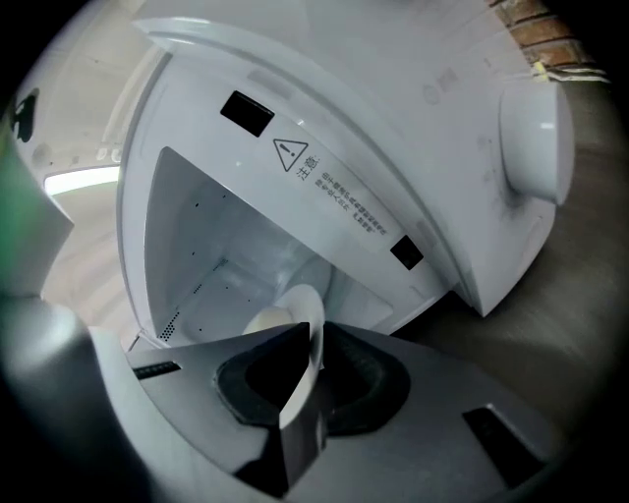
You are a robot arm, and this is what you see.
From the lens, the surface at (445,277) is about 8cm away.
From the viewpoint of this photo, the food near (265,318) is 14cm away.
The distance from the camera to the triangle warning label near (295,153) is 5cm.
